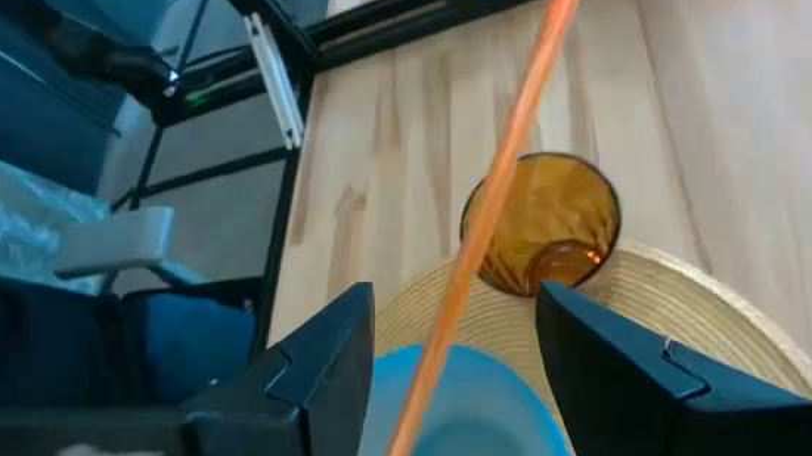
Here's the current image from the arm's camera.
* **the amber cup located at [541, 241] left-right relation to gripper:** Right
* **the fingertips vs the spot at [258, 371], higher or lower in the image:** Higher
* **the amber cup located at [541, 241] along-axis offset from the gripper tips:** 22.3 centimeters
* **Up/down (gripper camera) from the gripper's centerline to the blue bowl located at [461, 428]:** Down
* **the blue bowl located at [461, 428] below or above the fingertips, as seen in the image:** Below
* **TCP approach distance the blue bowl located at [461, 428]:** 17.4 centimeters
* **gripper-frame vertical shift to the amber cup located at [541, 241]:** Down: 7.6 centimeters
